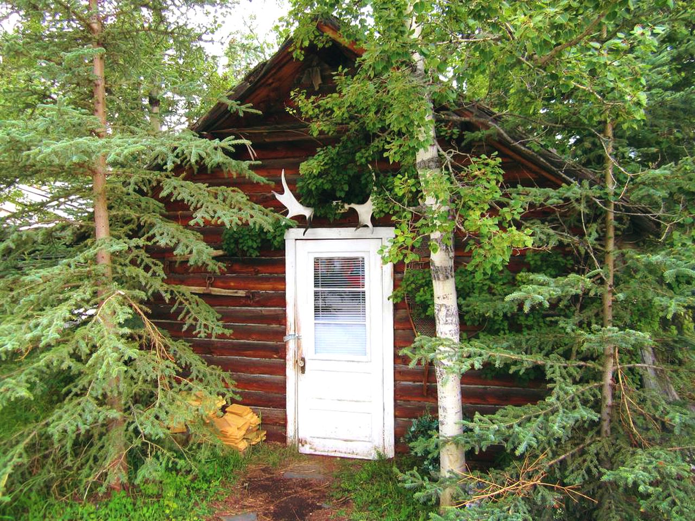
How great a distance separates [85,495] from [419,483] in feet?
8.52

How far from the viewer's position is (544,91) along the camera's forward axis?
3219mm

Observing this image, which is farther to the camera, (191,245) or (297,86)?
(297,86)

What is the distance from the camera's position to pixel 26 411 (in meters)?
3.78

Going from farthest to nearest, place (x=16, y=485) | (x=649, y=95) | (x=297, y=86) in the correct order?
(x=297, y=86) → (x=649, y=95) → (x=16, y=485)

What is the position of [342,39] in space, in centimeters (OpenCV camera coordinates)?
(-4, -194, 367)

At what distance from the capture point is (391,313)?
14.0 feet

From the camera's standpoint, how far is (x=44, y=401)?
3.87m

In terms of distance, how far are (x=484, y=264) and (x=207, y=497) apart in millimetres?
3189

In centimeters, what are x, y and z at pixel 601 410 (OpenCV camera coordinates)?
(181, 107, 298)

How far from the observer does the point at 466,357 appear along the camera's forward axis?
3.10 meters

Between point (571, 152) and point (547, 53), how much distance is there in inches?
75.8

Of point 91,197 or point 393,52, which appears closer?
point 393,52

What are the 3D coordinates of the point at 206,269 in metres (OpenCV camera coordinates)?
(-1.68, 0.11, 4.97)

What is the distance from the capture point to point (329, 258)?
4508 mm

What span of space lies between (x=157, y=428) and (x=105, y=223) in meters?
1.74

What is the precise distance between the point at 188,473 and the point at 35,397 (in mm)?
1627

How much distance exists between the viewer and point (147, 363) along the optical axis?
11.0ft

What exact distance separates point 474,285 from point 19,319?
347 centimetres

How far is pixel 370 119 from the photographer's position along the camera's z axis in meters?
3.44

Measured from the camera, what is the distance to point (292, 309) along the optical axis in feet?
15.1

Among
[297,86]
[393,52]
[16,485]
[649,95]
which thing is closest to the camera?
[393,52]
